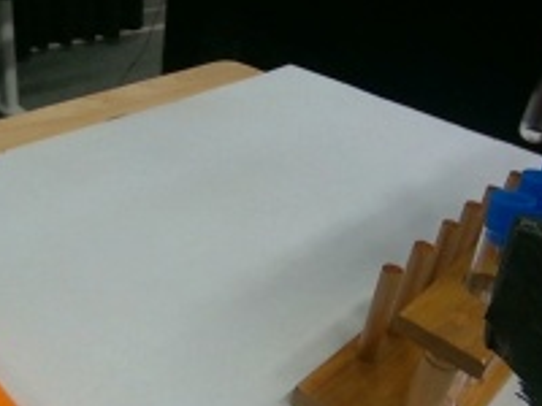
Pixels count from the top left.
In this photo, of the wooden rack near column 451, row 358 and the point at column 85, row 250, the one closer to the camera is the wooden rack near column 451, row 358.
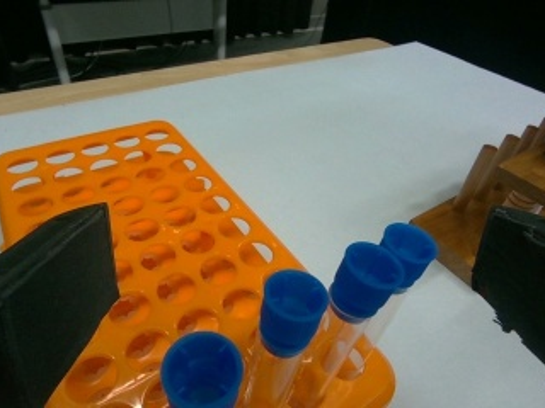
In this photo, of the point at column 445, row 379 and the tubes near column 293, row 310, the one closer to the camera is the tubes near column 293, row 310.
